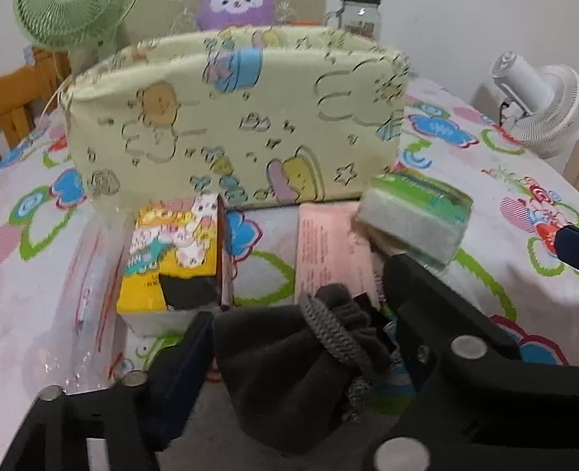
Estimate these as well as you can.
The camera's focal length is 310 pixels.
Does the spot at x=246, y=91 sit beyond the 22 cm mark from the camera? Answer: no
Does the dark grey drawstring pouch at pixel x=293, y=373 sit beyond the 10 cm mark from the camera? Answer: no
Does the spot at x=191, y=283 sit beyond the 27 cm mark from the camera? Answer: no
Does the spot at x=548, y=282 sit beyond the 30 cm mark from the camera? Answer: no
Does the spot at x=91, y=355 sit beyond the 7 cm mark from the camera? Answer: yes
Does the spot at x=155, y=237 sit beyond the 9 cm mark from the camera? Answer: yes
